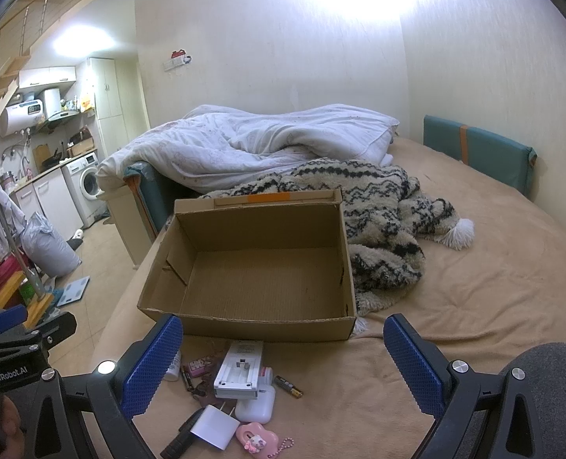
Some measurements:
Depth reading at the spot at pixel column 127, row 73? 250.4 cm
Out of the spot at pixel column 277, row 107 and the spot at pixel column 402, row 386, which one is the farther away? the spot at pixel column 277, row 107
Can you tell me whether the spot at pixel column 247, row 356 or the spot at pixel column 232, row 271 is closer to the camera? the spot at pixel column 247, row 356
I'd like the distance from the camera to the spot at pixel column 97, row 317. 95.5 cm
